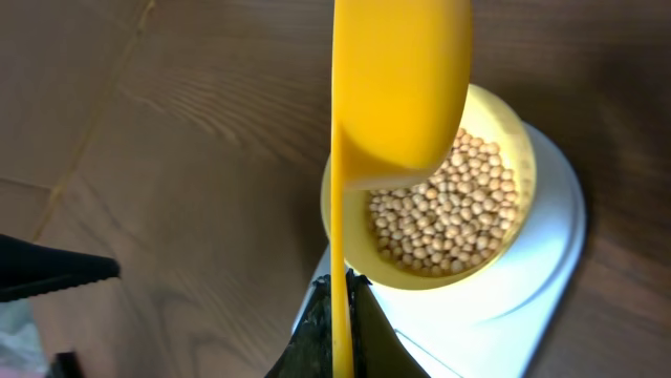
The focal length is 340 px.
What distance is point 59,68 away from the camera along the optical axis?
2.180ft

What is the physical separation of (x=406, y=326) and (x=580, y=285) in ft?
0.35

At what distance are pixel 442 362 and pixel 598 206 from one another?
0.437 feet

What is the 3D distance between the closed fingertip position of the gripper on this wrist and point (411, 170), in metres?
0.05

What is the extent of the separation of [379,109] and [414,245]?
0.13 metres

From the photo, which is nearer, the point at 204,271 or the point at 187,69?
the point at 204,271

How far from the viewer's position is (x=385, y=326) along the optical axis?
68mm

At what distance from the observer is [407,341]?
0.22 metres

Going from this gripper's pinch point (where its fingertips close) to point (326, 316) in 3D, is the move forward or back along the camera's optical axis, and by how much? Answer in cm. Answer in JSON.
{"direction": "back", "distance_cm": 2.3}

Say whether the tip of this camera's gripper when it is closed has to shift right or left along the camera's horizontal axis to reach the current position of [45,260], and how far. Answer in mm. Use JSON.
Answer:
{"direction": "left", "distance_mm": 148}

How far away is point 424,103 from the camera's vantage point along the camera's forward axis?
0.317 feet

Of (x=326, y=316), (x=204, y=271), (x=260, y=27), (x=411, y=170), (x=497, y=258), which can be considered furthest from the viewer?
(x=260, y=27)

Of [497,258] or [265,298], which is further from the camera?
[265,298]

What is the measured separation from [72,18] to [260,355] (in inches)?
29.07

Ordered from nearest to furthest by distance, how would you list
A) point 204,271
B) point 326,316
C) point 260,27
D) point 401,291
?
point 326,316 → point 401,291 → point 204,271 → point 260,27

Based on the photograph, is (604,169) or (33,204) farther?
(33,204)

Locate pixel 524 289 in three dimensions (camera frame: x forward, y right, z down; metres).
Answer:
(0.181, 0.103, 0.055)

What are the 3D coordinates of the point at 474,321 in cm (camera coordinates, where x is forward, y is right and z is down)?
(20.1, 8.4, 8.0)

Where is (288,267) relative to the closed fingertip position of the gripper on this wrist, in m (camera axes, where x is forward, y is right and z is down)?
(0.226, -0.041, 0.040)

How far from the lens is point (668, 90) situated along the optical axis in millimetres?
200

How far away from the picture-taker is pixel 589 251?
199 millimetres

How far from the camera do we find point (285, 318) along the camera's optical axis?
0.31 m

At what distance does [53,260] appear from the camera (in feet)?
0.58

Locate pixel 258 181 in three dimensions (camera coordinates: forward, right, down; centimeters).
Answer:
(38.0, -8.2, -0.7)

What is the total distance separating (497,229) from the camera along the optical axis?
188 mm

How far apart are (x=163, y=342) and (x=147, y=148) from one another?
1.023 feet

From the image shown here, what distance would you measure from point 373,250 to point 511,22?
8.36 inches
